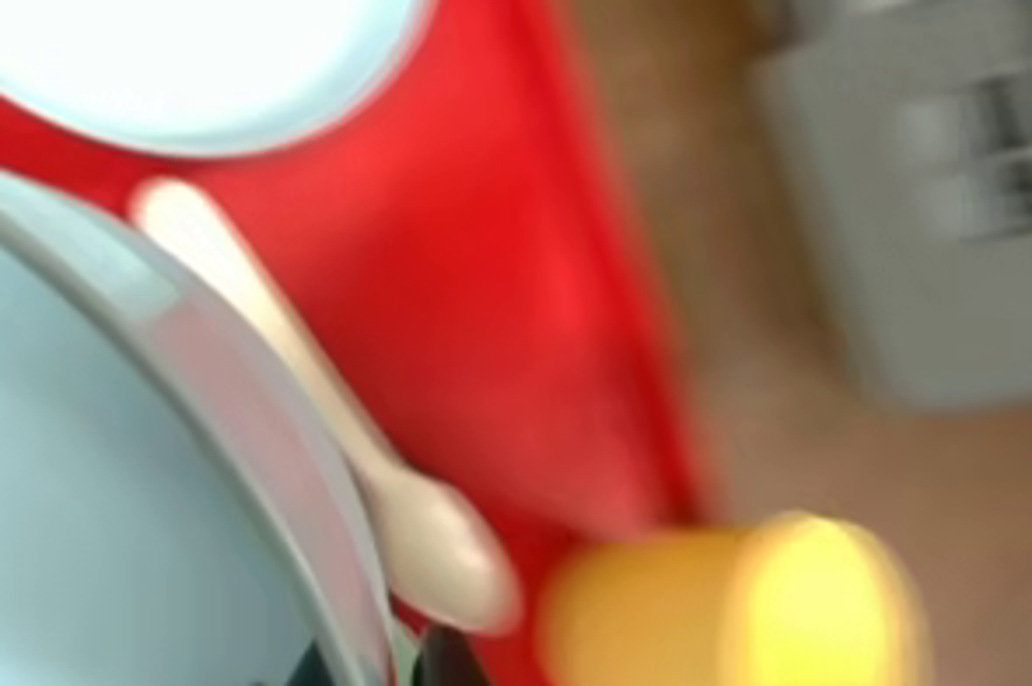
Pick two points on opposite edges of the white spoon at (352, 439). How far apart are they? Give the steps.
True size ≈ 16.2 cm
Edges: (158, 180), (496, 631)
Size in the image = √((496 - 158)² + (631 - 180)²) = 564 px
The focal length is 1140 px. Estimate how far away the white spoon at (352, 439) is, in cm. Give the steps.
Distance = focal length × true size / size in the image = 1140 × 16.2 / 564 = 32.7 cm
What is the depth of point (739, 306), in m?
0.43
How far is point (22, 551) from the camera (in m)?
0.12
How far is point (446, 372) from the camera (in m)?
0.35
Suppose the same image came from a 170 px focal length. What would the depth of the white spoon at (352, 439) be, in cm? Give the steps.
Distance = focal length × true size / size in the image = 170 × 16.2 / 564 = 4.9 cm
